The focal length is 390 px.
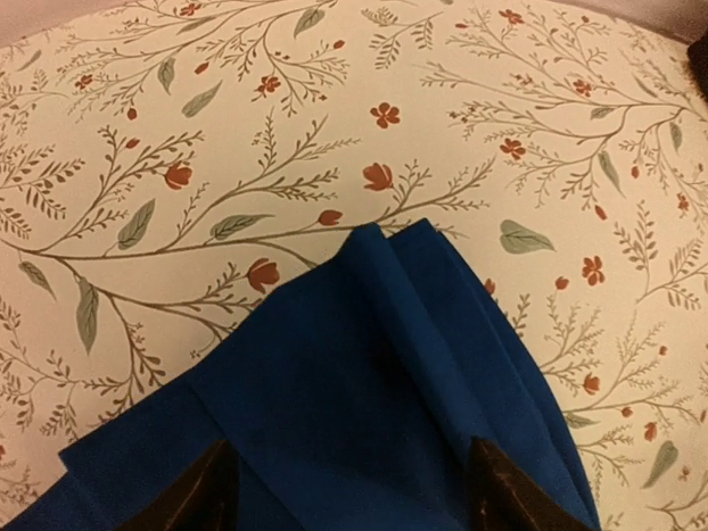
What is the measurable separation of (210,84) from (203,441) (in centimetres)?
19.6

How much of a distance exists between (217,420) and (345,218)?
0.11 m

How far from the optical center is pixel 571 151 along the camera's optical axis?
20.2 cm

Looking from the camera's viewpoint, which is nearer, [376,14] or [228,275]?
[228,275]

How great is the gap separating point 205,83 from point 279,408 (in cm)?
18.7

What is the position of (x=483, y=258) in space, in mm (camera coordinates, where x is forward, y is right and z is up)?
(183, 63, 3)

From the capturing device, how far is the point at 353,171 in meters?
0.19

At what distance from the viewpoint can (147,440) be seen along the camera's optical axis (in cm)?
15.2

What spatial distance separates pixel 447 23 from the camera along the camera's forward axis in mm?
225

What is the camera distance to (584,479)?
0.14 meters

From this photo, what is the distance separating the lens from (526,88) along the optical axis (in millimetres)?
213

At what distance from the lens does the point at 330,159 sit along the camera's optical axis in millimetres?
193

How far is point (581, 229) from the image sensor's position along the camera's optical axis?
18.9 cm

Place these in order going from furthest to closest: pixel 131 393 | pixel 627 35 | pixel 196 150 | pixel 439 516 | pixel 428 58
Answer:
1. pixel 627 35
2. pixel 428 58
3. pixel 196 150
4. pixel 131 393
5. pixel 439 516

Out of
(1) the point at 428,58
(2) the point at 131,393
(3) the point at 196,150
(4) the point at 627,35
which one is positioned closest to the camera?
(2) the point at 131,393

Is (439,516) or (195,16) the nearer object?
(439,516)

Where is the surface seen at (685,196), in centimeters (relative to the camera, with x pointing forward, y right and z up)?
(20.0, 23.2, 4.8)

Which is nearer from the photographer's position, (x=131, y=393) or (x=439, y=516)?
(x=439, y=516)

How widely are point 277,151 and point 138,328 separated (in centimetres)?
11.4

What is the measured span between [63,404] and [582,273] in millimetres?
284

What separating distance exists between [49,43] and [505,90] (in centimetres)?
36.1

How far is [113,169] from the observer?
7.45 inches

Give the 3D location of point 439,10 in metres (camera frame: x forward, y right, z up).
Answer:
(0.229, 0.061, 0.179)
